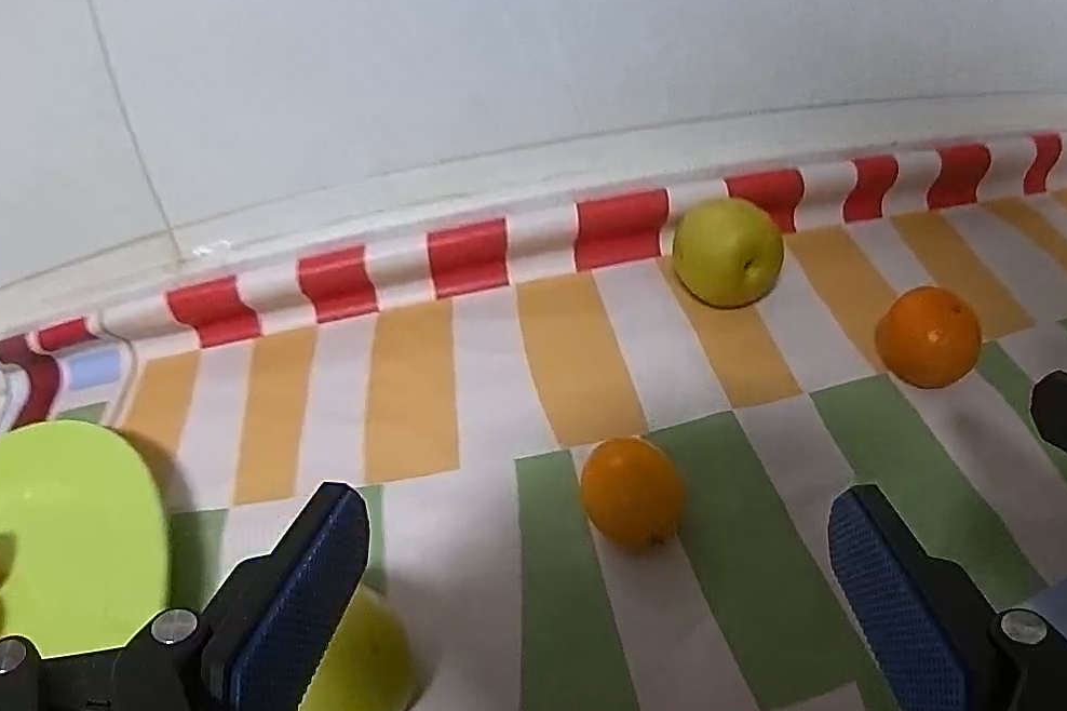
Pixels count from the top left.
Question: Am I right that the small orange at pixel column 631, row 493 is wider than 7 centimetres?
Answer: No

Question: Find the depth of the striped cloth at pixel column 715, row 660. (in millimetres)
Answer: Roughly 174 millimetres.

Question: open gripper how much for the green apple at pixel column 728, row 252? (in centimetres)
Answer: My estimate is 5.0 centimetres.

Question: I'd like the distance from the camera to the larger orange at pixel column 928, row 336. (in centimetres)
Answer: I'd estimate 23.6 centimetres.

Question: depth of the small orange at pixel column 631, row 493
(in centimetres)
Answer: It's roughly 19.7 centimetres from the lens.

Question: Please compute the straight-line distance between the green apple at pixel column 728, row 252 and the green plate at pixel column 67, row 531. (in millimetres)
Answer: I get 315 millimetres.

